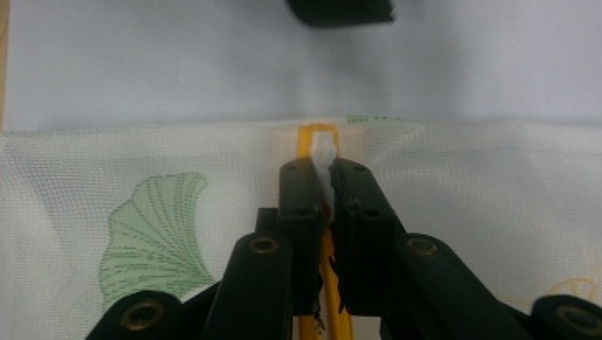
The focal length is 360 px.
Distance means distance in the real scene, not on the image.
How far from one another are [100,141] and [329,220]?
0.081m

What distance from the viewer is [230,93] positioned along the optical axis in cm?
12.2

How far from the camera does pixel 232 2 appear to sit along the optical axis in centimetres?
12.7

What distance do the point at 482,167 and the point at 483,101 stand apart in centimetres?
2.4

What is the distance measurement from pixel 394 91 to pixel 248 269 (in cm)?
9.1

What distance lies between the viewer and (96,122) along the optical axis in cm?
11.6

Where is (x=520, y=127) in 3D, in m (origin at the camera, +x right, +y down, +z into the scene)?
(0.076, -0.015, 0.128)

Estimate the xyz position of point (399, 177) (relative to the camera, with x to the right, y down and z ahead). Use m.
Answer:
(0.030, 0.002, 0.110)

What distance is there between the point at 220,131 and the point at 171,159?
1.9cm

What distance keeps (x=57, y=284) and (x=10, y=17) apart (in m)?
0.092

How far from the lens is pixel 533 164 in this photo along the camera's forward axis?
0.418 ft

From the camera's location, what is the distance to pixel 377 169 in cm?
11.0

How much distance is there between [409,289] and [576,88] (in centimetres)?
11.9

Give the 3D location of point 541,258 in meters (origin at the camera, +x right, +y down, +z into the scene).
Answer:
(0.079, 0.029, 0.121)

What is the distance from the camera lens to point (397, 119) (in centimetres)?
12.1

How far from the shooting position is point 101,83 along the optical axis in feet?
0.386

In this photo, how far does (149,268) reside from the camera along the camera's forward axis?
4.37 inches

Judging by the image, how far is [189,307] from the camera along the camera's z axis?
5.9cm
